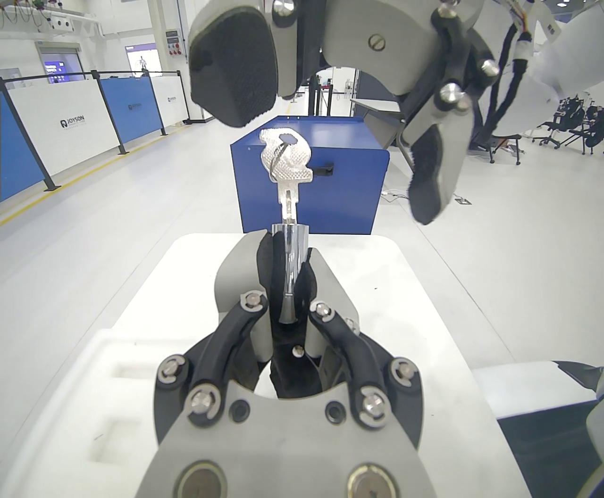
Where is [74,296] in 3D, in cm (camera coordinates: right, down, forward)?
(-123.9, 24.8, 123.4)

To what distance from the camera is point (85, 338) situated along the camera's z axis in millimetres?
1033

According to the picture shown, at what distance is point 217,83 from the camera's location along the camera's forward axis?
9.5 cm

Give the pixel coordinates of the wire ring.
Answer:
(275, 160)

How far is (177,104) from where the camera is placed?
4.930m

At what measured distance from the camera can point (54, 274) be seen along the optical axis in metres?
1.376

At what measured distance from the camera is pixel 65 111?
8.551ft

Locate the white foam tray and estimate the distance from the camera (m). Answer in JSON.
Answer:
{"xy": [108, 377], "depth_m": 0.295}

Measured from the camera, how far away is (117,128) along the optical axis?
3449mm

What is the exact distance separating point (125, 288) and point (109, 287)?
0.107 meters

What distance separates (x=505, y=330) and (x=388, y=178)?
210.6 cm

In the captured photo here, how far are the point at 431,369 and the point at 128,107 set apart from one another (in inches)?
201.79

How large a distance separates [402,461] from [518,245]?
2391mm

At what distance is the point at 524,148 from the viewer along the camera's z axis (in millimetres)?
3950

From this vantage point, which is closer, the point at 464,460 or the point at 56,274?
the point at 464,460

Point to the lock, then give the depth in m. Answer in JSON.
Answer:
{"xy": [293, 245], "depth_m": 0.111}

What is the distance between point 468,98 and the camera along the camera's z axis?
89 mm

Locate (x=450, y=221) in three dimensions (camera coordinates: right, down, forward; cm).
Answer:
(142.4, -28.3, 194.2)

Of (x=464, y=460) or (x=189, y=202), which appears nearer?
(x=464, y=460)

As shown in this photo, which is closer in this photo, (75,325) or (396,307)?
(396,307)
